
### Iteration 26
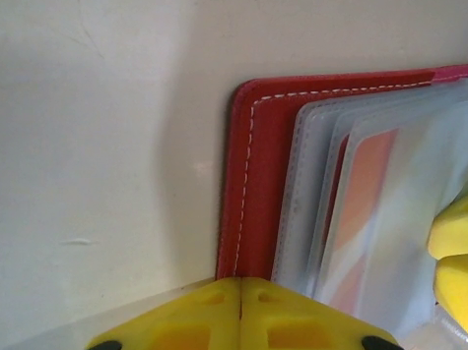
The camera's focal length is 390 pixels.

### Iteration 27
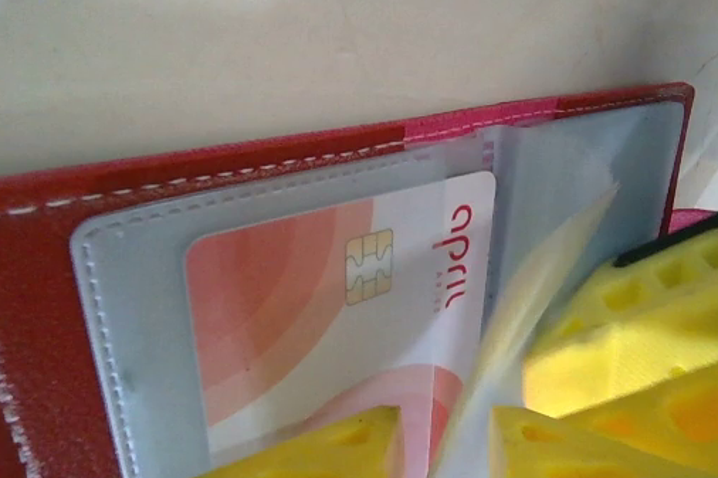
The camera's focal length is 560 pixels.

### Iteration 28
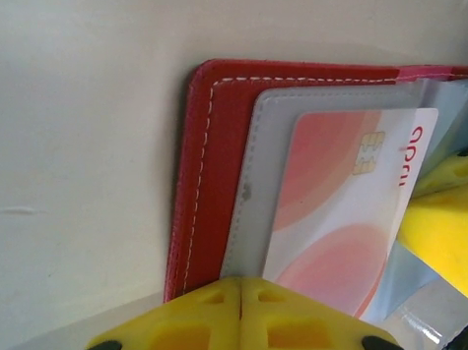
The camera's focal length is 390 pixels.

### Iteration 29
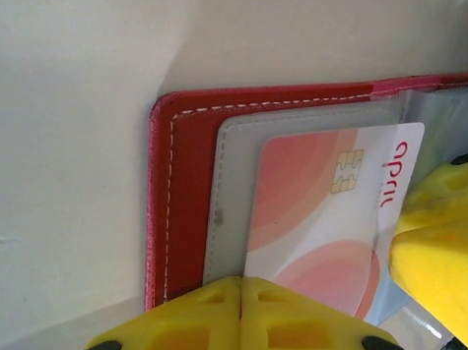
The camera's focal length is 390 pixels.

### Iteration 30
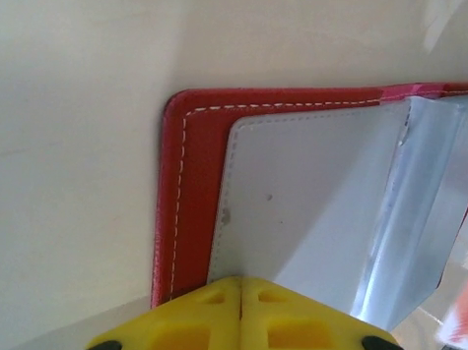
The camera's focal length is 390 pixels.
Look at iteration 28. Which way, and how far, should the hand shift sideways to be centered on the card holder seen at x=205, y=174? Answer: Left by 0.7 centimeters.
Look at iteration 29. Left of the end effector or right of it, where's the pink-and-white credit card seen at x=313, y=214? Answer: Right.
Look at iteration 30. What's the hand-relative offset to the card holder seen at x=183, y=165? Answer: Left by 1.1 centimeters / up by 3.9 centimeters / back by 0.5 centimeters.
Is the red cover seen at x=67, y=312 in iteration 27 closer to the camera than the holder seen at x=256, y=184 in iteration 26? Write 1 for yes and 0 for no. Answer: 1
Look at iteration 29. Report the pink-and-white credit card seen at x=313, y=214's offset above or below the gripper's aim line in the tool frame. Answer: Up by 1.4 centimeters.
